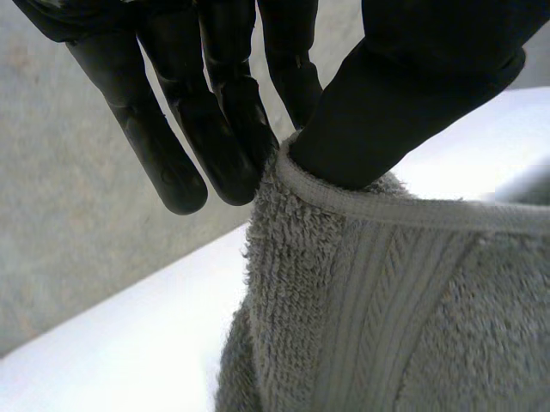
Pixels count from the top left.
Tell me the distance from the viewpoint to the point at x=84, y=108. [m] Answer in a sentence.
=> The estimated depth of the point at x=84, y=108 from the camera is 0.548 m.
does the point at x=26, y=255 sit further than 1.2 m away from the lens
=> No.
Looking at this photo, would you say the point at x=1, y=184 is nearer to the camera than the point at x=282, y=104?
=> Yes.
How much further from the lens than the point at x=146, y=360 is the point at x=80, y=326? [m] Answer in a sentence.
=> The depth of the point at x=80, y=326 exceeds that of the point at x=146, y=360 by 0.158 m.
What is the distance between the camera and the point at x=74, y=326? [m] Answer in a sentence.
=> Looking through the camera, the point at x=74, y=326 is about 0.580 m away.
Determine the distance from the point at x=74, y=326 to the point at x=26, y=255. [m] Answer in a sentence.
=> distance from the point at x=74, y=326 to the point at x=26, y=255 is roughly 0.146 m
